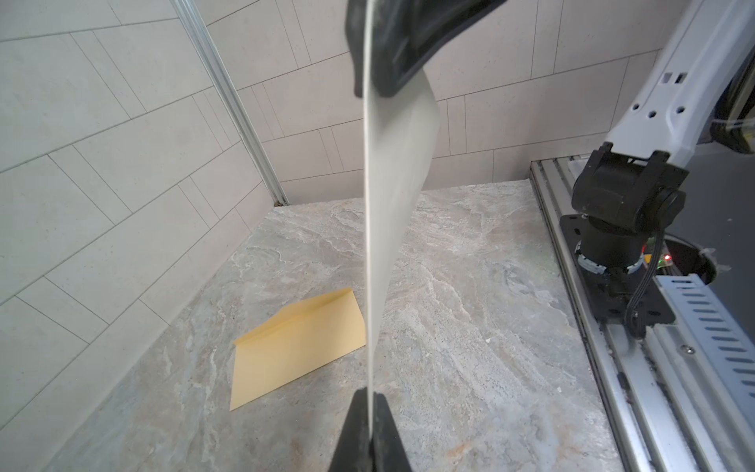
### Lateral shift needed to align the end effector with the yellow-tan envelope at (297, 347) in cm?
My estimate is 10.3 cm to the left.

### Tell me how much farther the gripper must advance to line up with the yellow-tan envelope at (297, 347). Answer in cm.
Approx. 25.3 cm.

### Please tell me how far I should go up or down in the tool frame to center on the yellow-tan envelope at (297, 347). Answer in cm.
It's 22.9 cm down.

